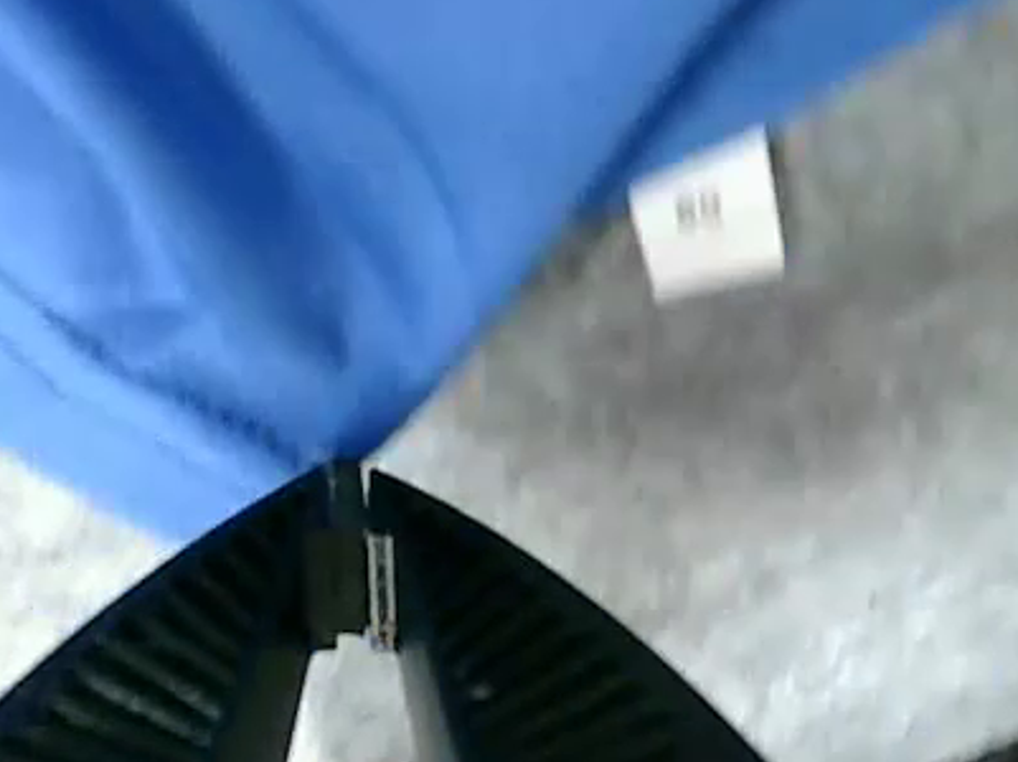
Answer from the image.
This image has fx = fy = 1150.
Quick check: width of the small white tag @ (707, 209)?
[1] 1.7 cm [2] 3.3 cm
1
How far back from the lens is the small white tag @ (707, 209)?
[1] 13.7 cm [2] 29.8 cm
1
